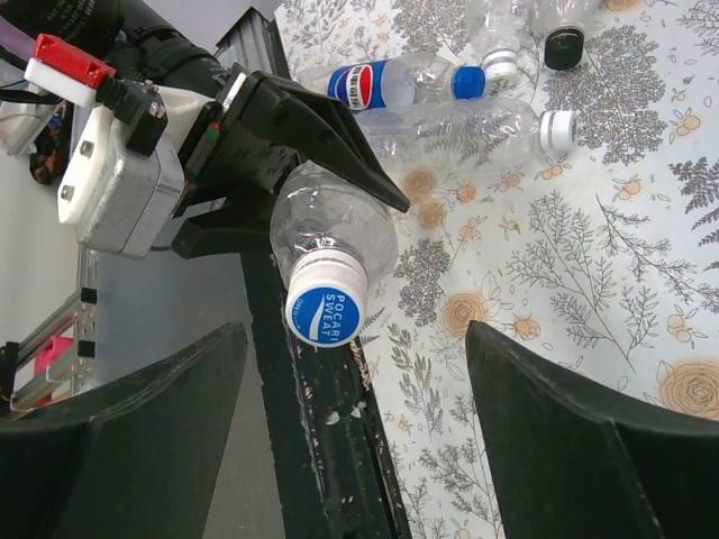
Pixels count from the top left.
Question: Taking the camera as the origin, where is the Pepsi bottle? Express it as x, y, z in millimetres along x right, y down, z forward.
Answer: (12, -193, 449)

